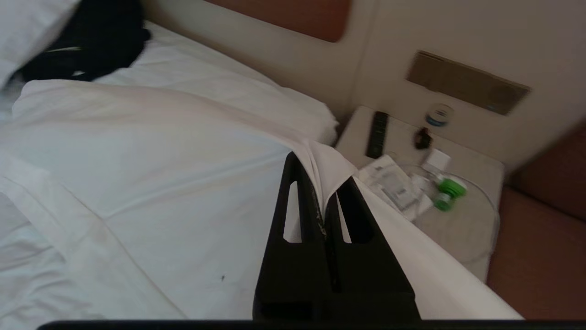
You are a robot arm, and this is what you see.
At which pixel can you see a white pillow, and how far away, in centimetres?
[27, 27], 72.0cm
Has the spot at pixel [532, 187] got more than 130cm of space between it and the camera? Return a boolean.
false
